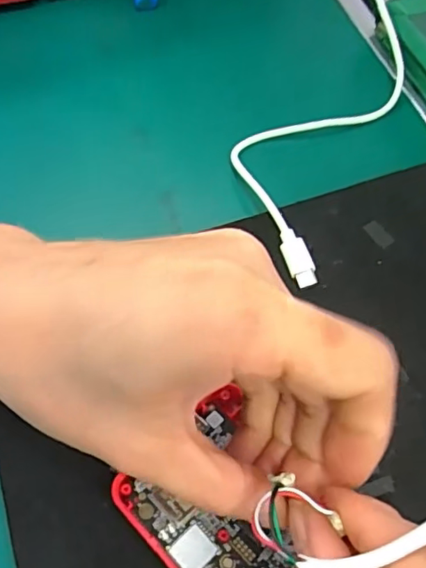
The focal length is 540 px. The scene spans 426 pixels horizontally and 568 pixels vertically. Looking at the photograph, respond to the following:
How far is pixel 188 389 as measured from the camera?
5.09 inches

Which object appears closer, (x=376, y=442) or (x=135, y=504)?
(x=376, y=442)

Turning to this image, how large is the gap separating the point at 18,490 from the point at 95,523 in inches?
1.29

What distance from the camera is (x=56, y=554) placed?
187 millimetres

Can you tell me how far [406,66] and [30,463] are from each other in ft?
0.928

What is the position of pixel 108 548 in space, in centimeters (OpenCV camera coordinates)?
(-3.7, 9.5, 18.8)

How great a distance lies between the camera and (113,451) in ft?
0.458

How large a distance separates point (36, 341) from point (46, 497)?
98 mm

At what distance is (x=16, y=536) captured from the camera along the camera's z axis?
0.624ft

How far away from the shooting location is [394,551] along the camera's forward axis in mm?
121

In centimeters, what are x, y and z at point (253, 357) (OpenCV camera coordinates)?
(0.8, 1.6, 11.8)

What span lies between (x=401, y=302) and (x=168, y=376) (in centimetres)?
15.4

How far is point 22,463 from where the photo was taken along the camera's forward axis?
203mm

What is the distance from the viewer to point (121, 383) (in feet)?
0.406

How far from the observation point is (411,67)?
1.037 feet

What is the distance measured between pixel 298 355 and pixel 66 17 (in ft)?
1.076

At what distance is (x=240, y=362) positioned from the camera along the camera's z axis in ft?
0.390

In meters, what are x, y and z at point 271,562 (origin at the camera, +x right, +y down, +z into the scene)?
(0.020, 0.094, 0.180)

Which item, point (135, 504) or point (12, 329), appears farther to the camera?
point (135, 504)
